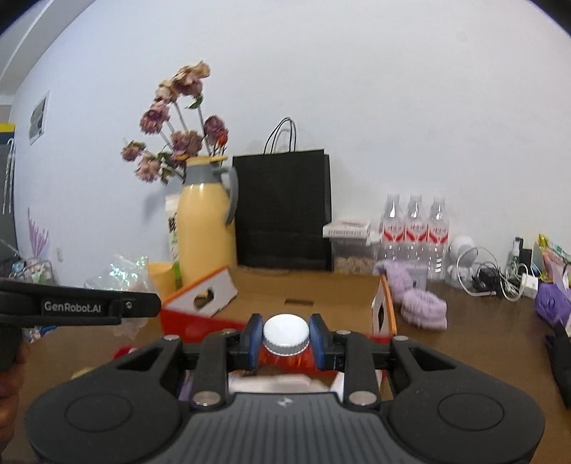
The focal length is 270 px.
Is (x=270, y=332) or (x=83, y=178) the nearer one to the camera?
(x=270, y=332)

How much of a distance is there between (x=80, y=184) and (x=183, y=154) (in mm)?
911

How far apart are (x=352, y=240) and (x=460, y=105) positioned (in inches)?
19.86

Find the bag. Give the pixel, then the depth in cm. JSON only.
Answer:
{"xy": [125, 271], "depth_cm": 17.6}

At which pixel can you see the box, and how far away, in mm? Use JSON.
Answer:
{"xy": [321, 296], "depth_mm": 513}

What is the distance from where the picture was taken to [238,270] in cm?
54.9

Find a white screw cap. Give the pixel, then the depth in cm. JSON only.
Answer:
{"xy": [285, 332], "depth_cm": 12.8}

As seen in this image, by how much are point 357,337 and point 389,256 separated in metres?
0.59

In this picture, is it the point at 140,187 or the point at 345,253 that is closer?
the point at 345,253

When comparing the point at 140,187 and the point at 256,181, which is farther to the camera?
the point at 140,187

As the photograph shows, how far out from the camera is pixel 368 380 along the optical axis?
65mm

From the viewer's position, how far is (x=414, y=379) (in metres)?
0.06

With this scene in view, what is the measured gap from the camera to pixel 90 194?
3.249 ft

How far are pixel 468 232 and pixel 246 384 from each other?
2.235ft

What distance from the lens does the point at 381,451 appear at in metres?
0.04

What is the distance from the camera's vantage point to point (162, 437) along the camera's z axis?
1.56 inches

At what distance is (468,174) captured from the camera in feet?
1.85

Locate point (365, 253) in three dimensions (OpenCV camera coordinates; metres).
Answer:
(0.180, -0.010, 0.582)

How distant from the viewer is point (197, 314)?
32.7 centimetres

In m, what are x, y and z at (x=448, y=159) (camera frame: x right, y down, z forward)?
(0.432, -0.261, 0.574)
